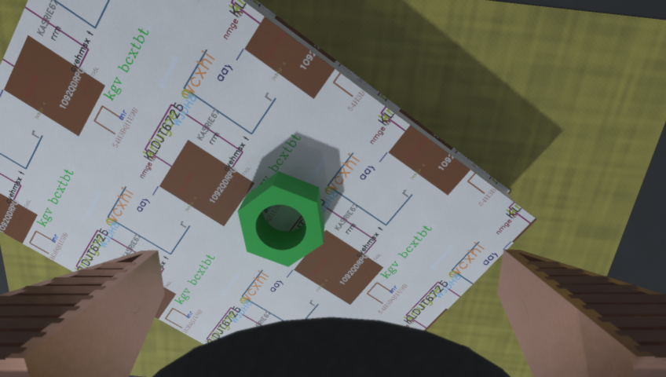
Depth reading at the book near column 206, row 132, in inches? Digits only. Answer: 7.4
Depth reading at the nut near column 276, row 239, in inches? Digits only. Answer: 7.7
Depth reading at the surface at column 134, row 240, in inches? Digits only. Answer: 8.1
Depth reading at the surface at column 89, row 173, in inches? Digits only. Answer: 7.7
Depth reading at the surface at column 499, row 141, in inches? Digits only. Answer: 8.7
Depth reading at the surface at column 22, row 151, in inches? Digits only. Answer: 7.6
